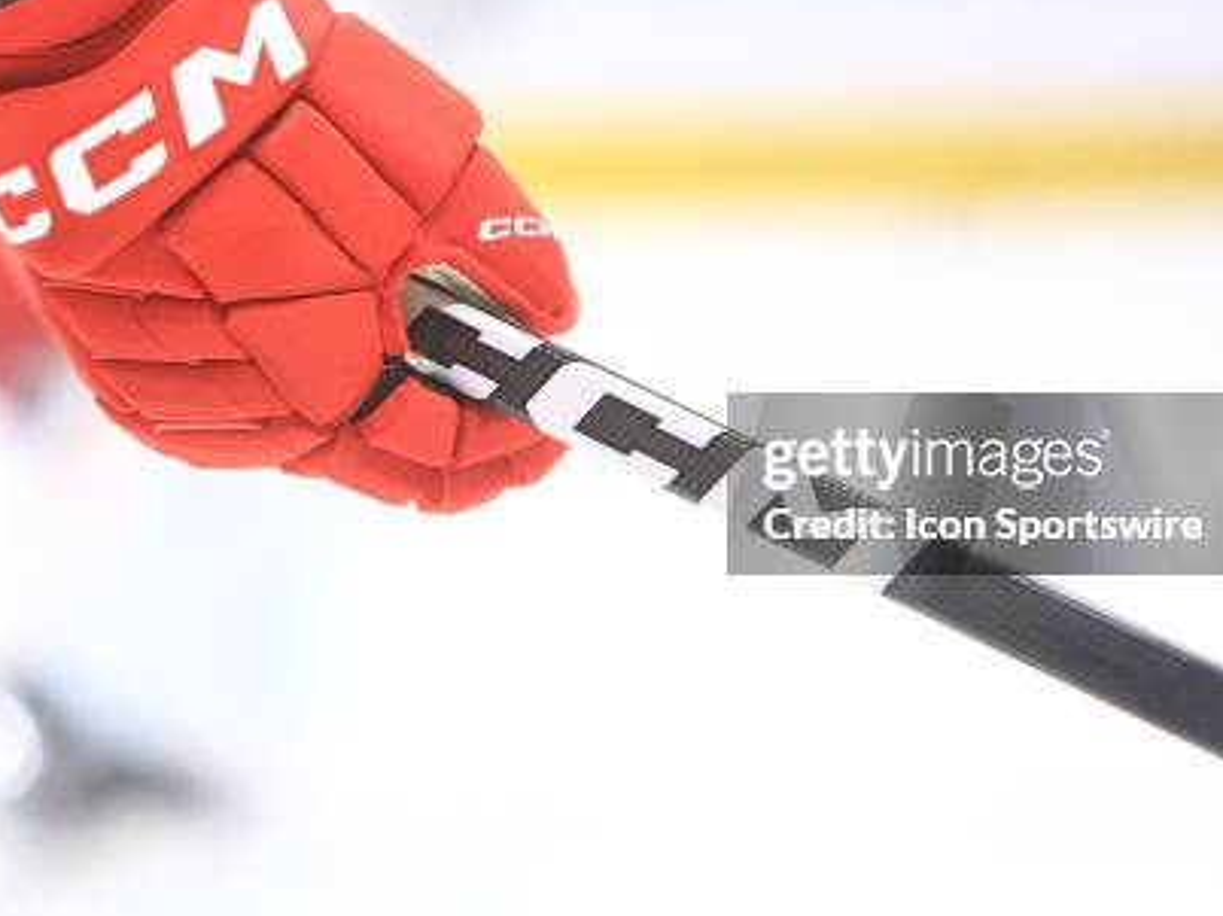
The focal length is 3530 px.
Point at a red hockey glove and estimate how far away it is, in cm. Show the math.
Location: (235, 205)
Endpoints: (10, 4), (540, 473)
Apparent size = √((540 - 10)² + (473 - 4)²) = 708 px
Actual size ≈ 25.0 cm
Depth = focal length · actual size / apparent size = 3530 · 25.0 / 708 = 124.6 cm
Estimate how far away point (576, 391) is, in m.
1.326
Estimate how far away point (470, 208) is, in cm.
129.2
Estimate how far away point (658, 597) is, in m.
1.572
